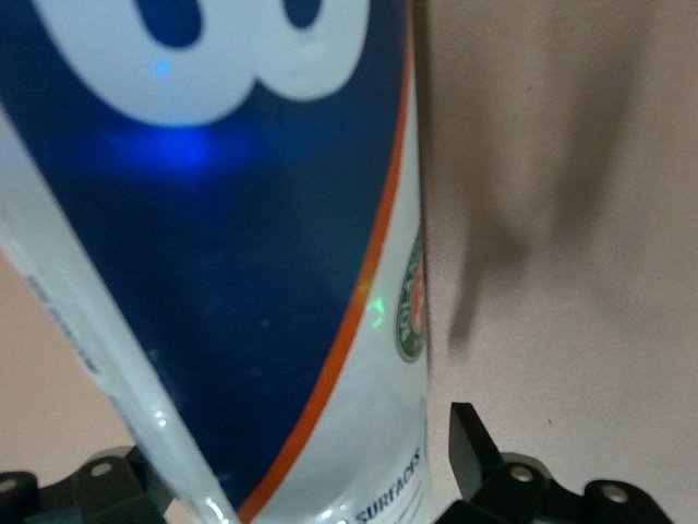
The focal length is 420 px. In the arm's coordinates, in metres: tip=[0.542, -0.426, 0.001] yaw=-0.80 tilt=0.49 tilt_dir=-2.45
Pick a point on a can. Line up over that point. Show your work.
Can: at (209, 185)
Going straight down, the gripper lands at: (328, 398)
Gap right in the picture: about -0.010 m
Gap up in the picture: about 0.114 m
Picture right, in the arm's axes = (cos(yaw), sin(yaw)) = (cos(-0.80), sin(-0.80)) = (0.697, -0.717)
Picture up, in the arm's axes = (-sin(yaw), cos(yaw)) = (0.717, 0.697)
Move = gap right * picture right + gap up * picture up = -0.010 * (0.697, -0.717) + 0.114 * (0.717, 0.697) = (0.075, 0.087) m
Goal = tip + move = (0.542, -0.426) + (0.075, 0.087) = (0.617, -0.339) m
Length of the move = sqrt(0.075^2 + 0.087^2) = 0.115 m
Lined up before moving (within 0.02 m)? 0.115 >= 0.02, so no
